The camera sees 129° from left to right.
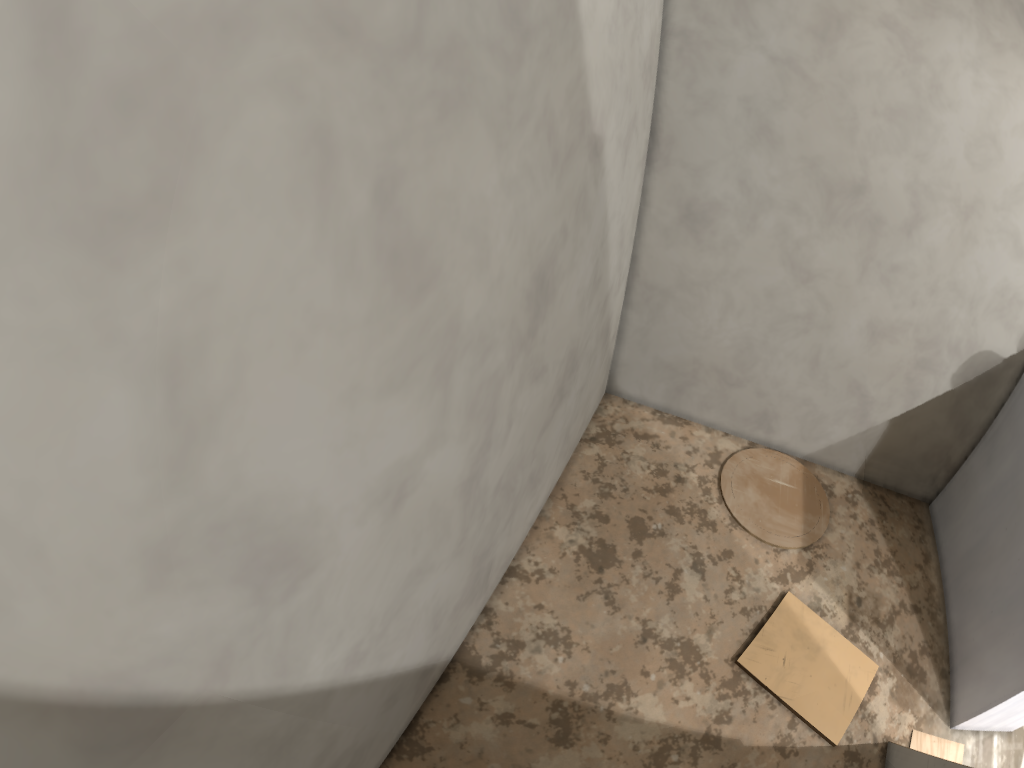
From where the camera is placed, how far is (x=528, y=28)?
0.418 metres

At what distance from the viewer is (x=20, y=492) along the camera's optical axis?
12.6 centimetres

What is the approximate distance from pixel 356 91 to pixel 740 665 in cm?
136.1

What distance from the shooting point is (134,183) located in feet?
0.501

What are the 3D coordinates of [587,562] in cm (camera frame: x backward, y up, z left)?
(-121.4, -50.9, -21.5)

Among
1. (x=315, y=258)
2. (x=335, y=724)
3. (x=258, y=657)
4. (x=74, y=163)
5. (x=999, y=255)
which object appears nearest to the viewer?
(x=74, y=163)

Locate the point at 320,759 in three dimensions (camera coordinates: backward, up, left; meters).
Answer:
(-0.484, -0.577, 0.294)

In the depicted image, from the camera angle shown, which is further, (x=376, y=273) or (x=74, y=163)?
(x=376, y=273)

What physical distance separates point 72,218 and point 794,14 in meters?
1.495

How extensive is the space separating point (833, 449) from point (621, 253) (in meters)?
1.137

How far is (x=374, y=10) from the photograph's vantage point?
0.236 metres

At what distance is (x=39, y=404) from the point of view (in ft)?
0.439

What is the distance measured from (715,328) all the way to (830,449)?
2.293ft

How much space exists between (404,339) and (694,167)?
117.1 centimetres

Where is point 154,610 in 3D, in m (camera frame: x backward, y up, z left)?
(-0.218, -0.158, 0.249)

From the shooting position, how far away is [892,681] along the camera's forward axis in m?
0.797

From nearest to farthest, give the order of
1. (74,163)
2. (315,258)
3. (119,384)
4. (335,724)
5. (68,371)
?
(74,163) < (68,371) < (119,384) < (315,258) < (335,724)

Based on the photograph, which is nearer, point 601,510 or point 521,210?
point 521,210

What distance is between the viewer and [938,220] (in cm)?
86.0

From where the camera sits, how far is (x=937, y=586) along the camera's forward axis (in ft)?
3.310

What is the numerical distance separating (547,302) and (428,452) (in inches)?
14.60

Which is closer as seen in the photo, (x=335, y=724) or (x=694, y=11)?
(x=335, y=724)

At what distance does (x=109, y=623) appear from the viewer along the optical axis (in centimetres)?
18.2
